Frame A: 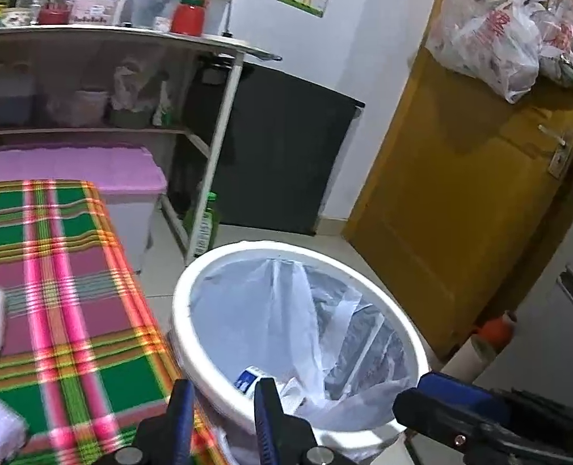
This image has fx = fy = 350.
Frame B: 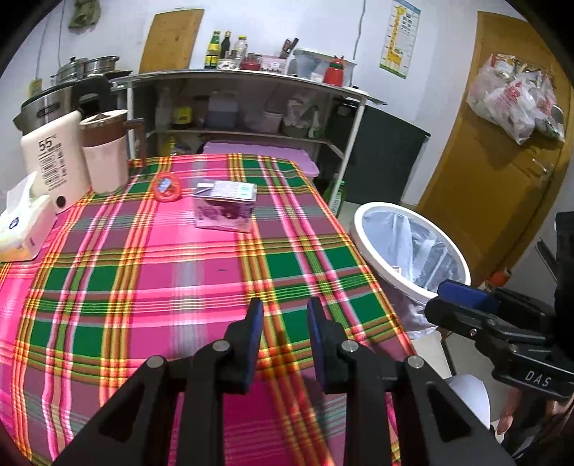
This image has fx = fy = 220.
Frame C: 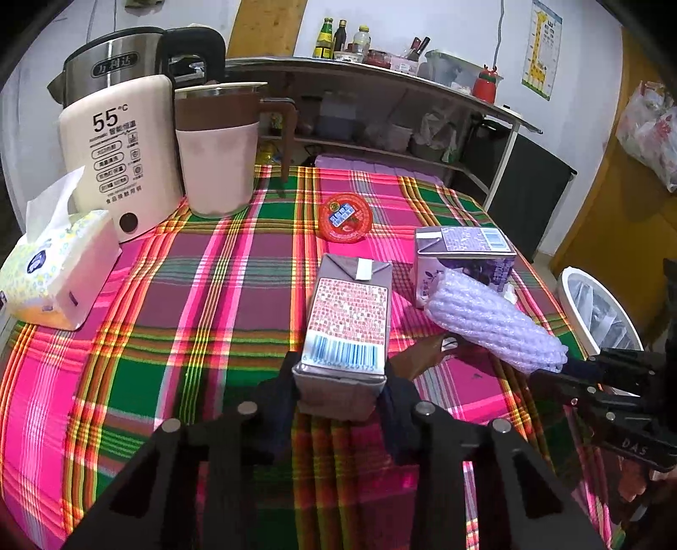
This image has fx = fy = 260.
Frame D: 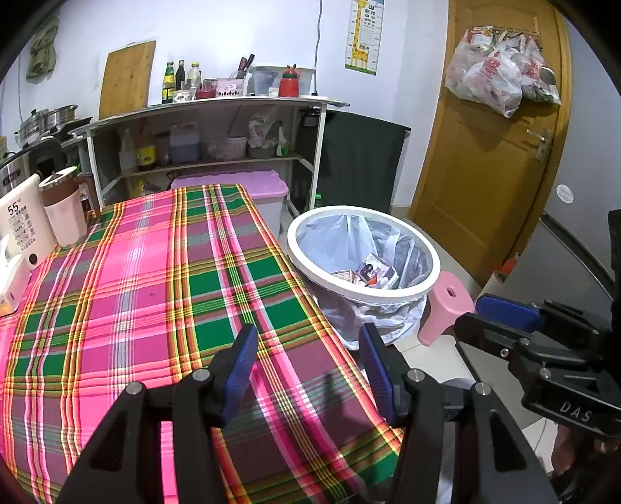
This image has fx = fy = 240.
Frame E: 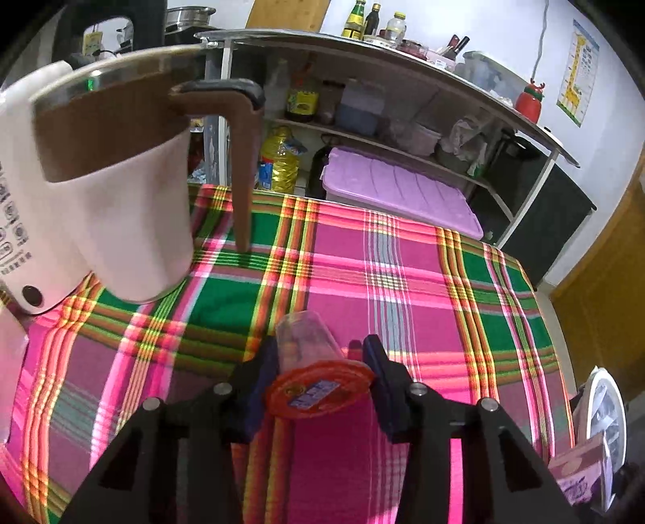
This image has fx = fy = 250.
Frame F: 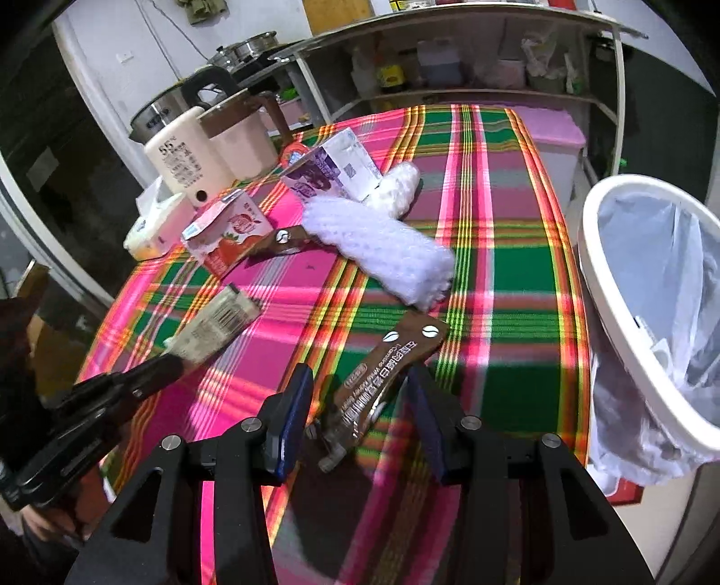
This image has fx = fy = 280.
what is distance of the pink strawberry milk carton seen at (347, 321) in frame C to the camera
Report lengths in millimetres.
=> 107 millimeters
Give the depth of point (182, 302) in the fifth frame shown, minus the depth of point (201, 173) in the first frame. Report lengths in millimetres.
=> -998 millimeters
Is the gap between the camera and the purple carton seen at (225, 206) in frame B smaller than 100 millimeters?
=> nope
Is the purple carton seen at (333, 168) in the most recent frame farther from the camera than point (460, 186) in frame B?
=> nope
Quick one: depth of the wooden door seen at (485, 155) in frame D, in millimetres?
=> 927 millimeters
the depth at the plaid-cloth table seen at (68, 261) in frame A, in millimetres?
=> 259 millimeters
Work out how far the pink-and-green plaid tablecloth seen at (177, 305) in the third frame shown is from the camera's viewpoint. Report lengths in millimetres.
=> 158 millimeters
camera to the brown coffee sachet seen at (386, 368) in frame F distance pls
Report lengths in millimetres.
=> 124 millimeters
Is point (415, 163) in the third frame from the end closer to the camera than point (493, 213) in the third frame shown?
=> nope
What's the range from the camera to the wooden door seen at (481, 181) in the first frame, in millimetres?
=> 1164 millimeters
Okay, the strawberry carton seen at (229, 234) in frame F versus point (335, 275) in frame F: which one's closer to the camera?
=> point (335, 275) in frame F
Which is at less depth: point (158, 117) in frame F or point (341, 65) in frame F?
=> point (158, 117) in frame F
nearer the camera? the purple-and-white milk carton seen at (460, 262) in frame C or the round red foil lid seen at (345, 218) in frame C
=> the purple-and-white milk carton
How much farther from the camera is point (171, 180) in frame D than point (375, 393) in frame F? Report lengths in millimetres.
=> 978 millimeters
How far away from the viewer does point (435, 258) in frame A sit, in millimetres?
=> 1323 millimeters
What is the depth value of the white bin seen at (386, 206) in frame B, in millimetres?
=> 402 millimeters
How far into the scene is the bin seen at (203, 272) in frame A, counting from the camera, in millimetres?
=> 310 millimeters
